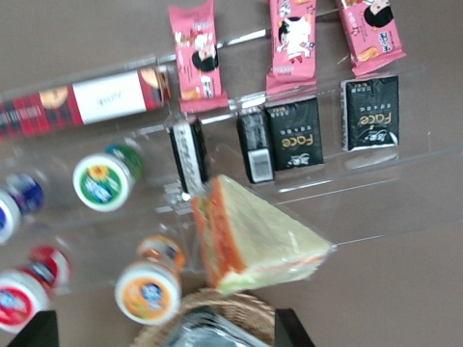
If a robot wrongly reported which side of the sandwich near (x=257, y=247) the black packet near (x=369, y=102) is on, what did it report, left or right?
Left

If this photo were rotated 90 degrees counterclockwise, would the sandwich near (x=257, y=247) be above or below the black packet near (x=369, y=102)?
Below

